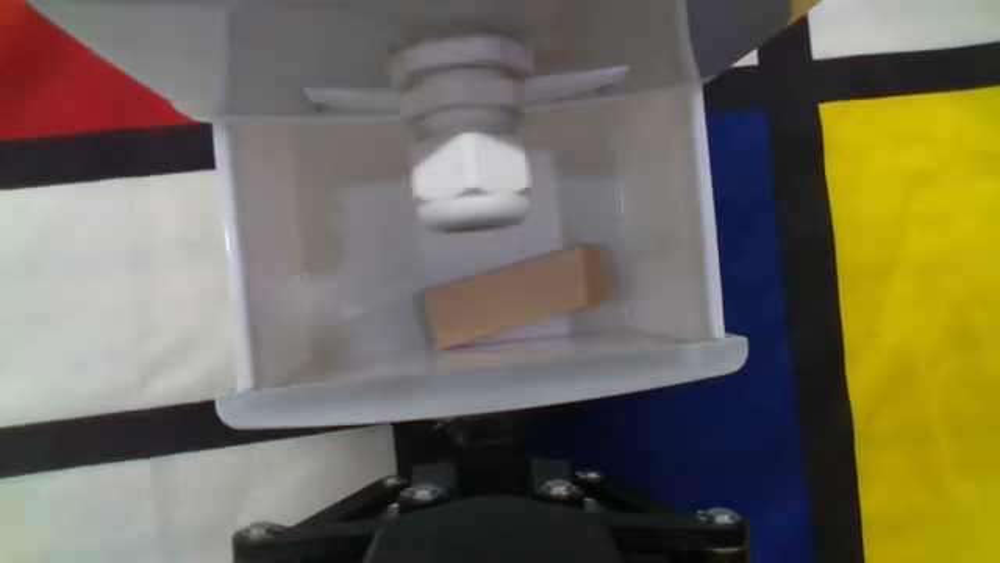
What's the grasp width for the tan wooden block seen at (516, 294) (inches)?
1.1

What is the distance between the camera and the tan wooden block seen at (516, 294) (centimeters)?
28.3

